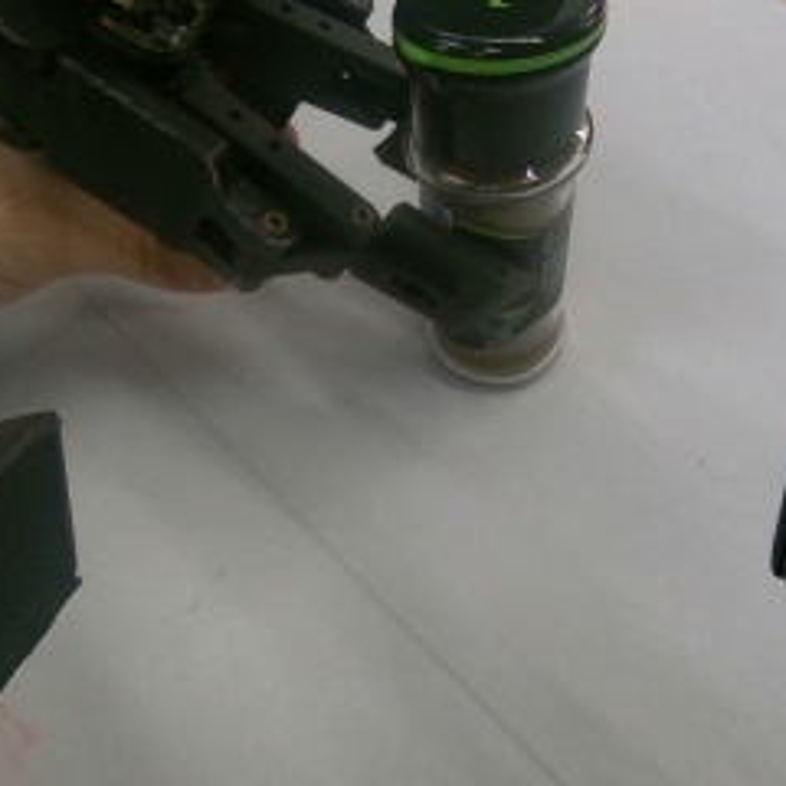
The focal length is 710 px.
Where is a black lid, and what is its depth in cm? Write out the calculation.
Pixel: (460, 37)
Edges: (397, 37), (597, 37)
Apparent size = 597 - 397 = 200 px
True size: about 3.7 cm
Depth = focal length * true size / apparent size = 710 * 3.7 / 200 = 13.1 cm
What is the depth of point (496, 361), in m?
0.20
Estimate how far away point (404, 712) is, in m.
0.17
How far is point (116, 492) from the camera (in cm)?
21.2
